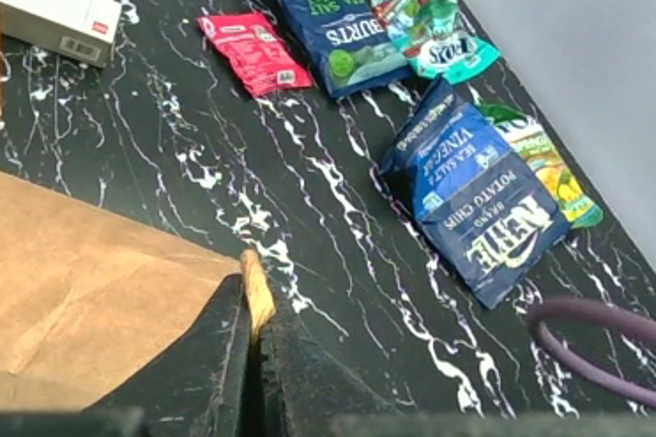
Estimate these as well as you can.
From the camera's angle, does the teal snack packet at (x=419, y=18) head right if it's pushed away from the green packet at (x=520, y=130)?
No
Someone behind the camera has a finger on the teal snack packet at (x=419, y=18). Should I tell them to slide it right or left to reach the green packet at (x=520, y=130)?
Right
